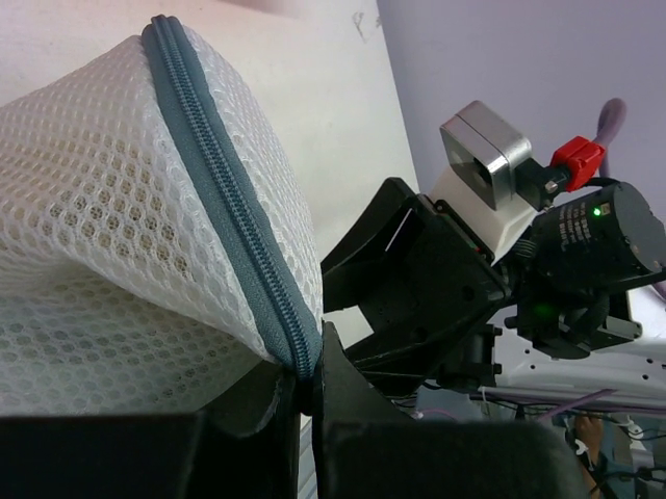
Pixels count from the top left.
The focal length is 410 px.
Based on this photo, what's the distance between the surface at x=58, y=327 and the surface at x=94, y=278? 2.1 cm or so.
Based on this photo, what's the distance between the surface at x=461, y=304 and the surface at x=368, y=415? 15.0 cm or so.
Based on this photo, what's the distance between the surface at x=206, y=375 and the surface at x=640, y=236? 24.5 cm or so.
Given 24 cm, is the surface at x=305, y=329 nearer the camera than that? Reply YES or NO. YES
